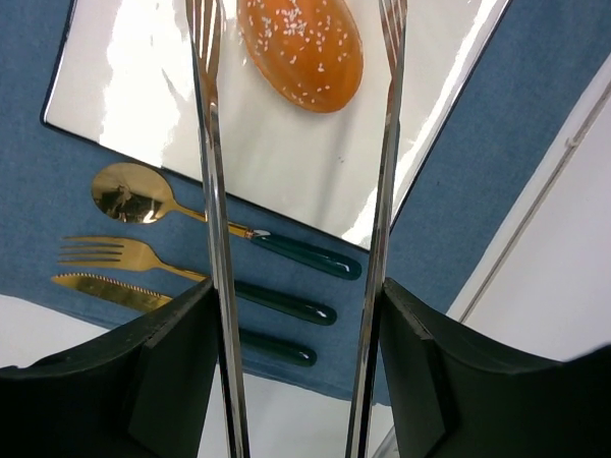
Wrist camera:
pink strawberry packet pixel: No pink strawberry packet in this image
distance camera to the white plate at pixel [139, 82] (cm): 22.6
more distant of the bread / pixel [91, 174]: pixel [91, 174]
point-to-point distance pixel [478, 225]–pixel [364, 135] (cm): 11.0
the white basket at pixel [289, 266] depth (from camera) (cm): No white basket visible
